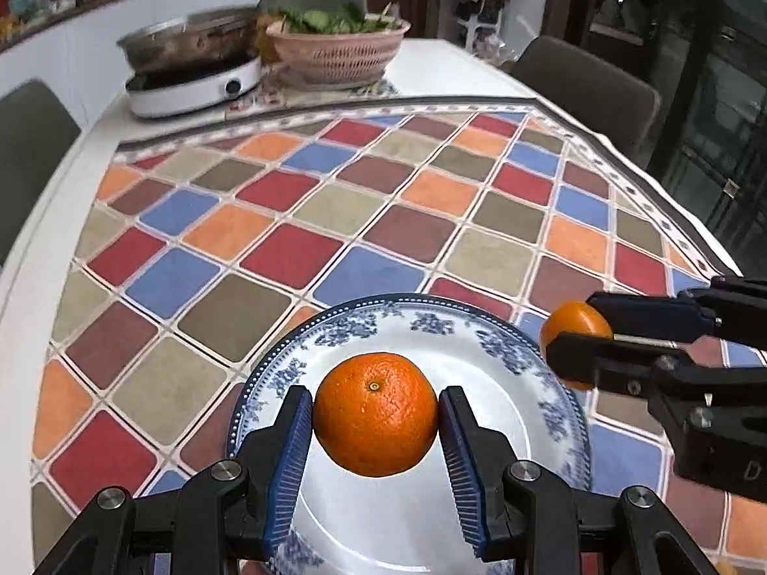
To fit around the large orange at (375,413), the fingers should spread 4 centimetres.
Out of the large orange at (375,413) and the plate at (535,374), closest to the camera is the large orange.
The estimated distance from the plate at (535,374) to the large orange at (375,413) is 18 centimetres.
